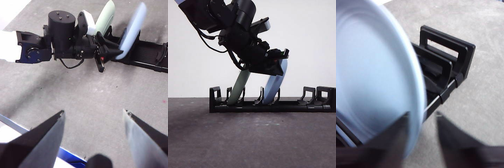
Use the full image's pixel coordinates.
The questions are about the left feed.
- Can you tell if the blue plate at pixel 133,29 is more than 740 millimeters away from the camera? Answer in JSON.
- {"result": false}
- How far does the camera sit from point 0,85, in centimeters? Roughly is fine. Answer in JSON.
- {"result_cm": 71}
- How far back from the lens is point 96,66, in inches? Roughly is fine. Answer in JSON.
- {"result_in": 24}
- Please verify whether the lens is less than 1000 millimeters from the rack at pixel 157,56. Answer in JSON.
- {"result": true}
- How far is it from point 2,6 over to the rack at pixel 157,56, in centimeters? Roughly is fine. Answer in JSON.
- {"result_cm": 88}
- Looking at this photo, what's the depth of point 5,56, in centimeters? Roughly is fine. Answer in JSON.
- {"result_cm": 38}
